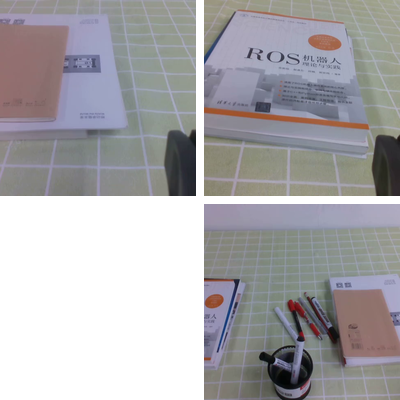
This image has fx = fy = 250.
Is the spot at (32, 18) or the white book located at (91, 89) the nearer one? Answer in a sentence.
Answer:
Pretty sure it's the white book located at (91, 89).
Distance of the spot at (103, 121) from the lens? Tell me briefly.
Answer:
Estimated at 10.4 in.
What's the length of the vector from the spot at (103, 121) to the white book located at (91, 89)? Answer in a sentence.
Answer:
I'd say 2.1 in.
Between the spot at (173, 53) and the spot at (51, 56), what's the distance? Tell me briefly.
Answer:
7.7 in or so.
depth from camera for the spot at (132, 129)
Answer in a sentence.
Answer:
Its depth is about 11.1 in.
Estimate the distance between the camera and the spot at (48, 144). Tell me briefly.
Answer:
Maybe 10.5 in.
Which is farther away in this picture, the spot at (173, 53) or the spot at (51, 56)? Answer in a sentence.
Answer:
The spot at (173, 53), it's more distant.
